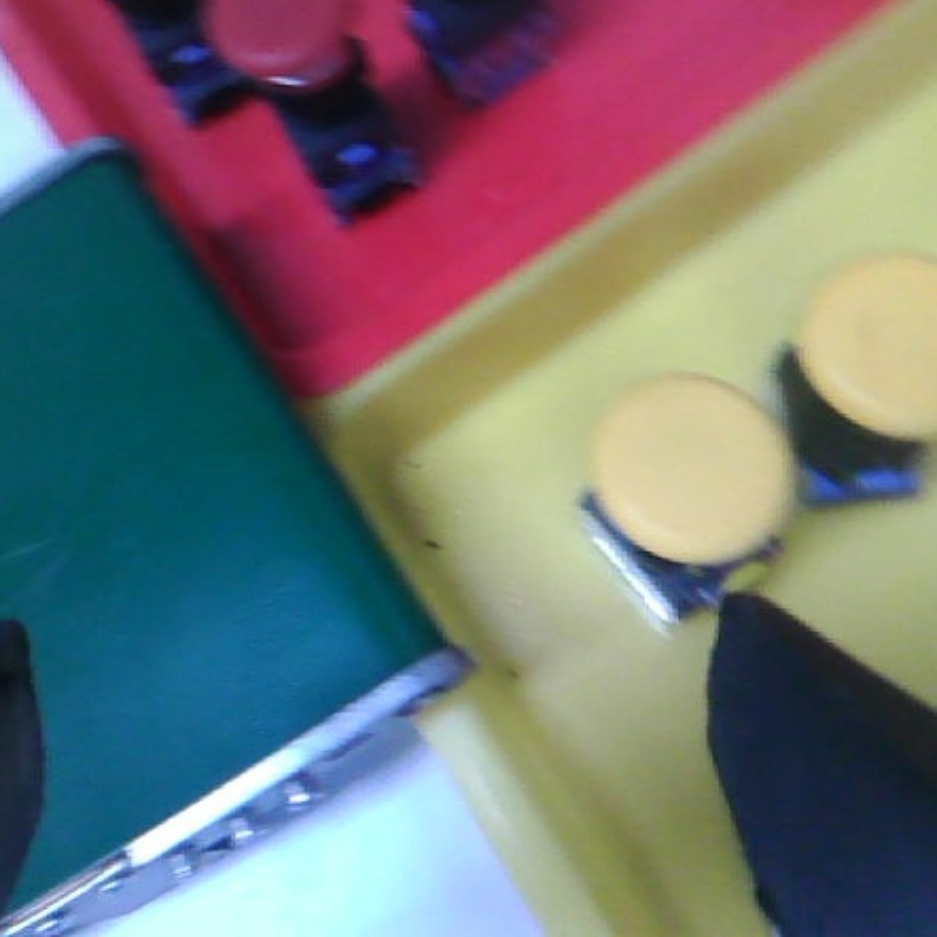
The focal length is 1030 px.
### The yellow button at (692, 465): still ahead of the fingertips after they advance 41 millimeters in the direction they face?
yes

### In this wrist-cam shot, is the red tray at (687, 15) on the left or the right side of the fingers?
right

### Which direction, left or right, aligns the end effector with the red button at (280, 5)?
left

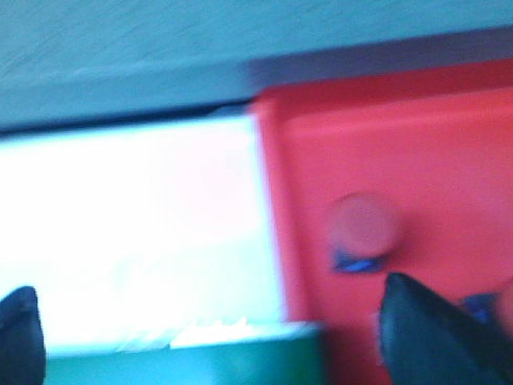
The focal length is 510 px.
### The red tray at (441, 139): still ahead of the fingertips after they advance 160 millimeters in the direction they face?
yes

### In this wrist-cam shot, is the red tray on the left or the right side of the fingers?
right

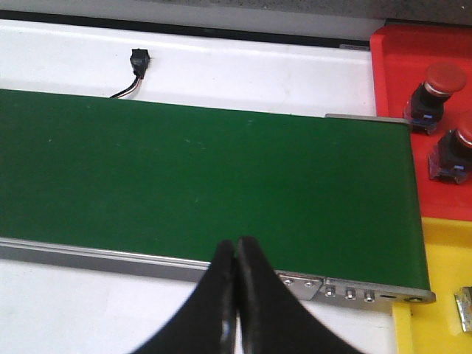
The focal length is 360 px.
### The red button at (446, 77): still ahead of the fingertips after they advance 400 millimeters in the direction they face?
no

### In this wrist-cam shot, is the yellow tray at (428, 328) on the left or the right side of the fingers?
right

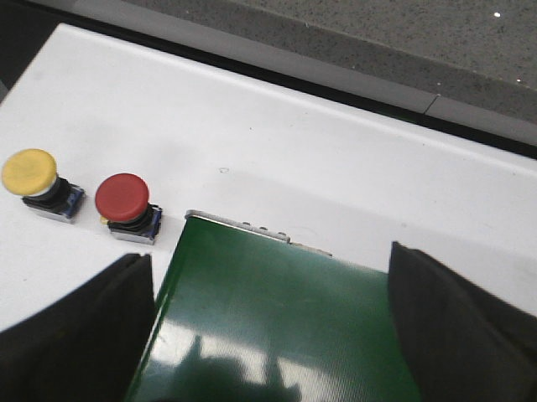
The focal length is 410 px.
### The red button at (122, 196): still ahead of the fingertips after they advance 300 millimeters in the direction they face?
no

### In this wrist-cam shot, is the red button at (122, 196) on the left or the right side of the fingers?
left

